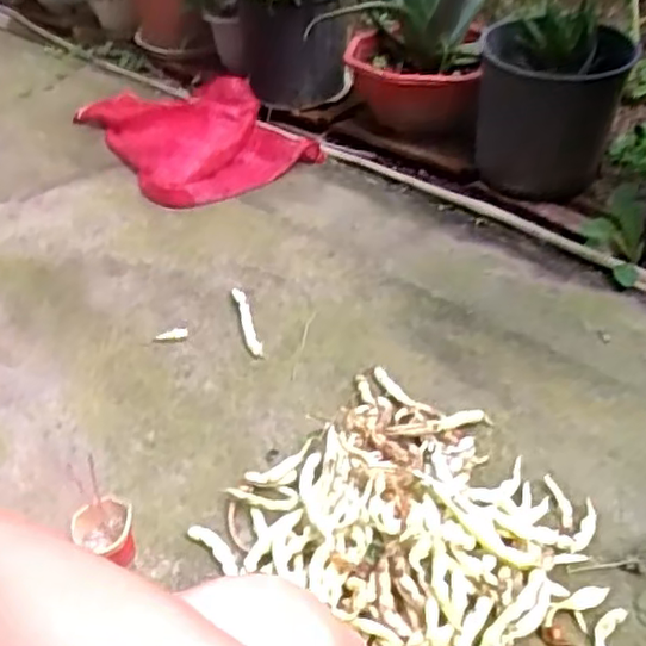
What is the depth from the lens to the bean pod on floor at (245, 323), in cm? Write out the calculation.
Edges: (235, 287), (258, 359)
True span across the view ≈ 11.5 cm
Apparent span = √((258 − 235)² + (359 − 287)²) = 76 px
Focal length ≈ 800 px
Depth = focal length × true span ÷ apparent span = 800 × 11.5 ÷ 76 = 121.1 cm
